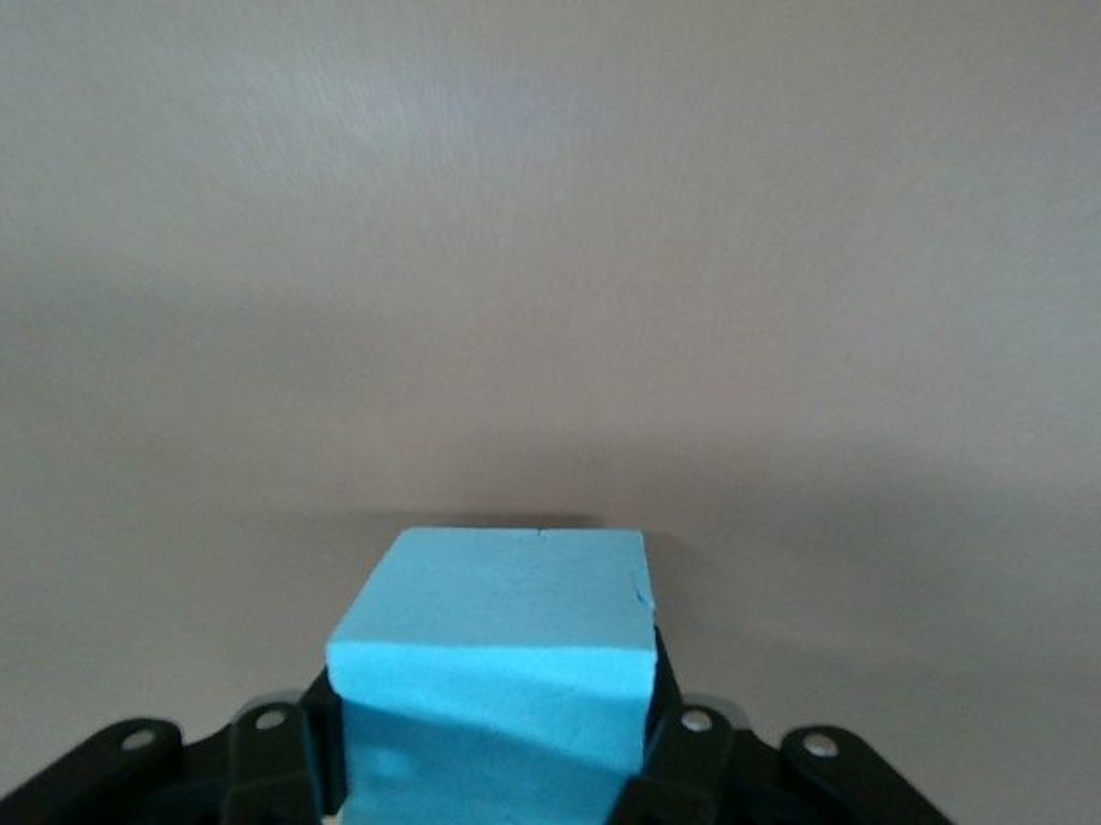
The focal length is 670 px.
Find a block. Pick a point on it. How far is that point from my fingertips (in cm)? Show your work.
Where the fingertips would meet: at (510, 657), depth ≈ 16.4 cm
Block: at (494, 653), depth ≈ 12.1 cm
Ahead = object depth - fingertip depth = 12.1 - 16.4 = -4.3 cm
Right of the fingertips ≈ 0.0 cm
Down from the fingertips ≈ -1.6 cm
Straight-line distance = sqrt(ahead^2 + right^2 + down^2) = sqrt((-4.3)^2 + 0.0^2 + (-1.6)^2) = 4.6 cm
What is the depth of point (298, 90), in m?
0.177
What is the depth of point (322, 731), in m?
0.119
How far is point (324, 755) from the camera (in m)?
0.118
